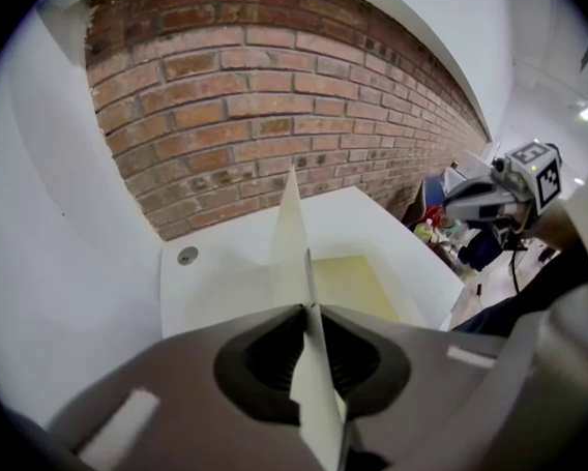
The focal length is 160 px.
- How much distance separates the camera from the spot at (247, 167)? Use centimeters.
- roughly 42 cm
- How much distance separates the camera from the spot at (339, 95)? Use centimeters.
- roughly 36 cm
- How much distance separates the camera from the spot at (427, 166)? Use centimeters.
- roughly 90 cm
- How much distance separates the camera from the spot at (221, 274)? Use centimeters.
- roughly 38 cm
- How much distance separates the camera from the spot at (393, 108)? Use centimeters.
- roughly 45 cm
- How much distance separates the camera from the spot at (359, 230)? Use centimeters.
- roughly 49 cm
- What's the distance from my viewpoint to the spot at (250, 195)? Use centimeters.
- roughly 48 cm
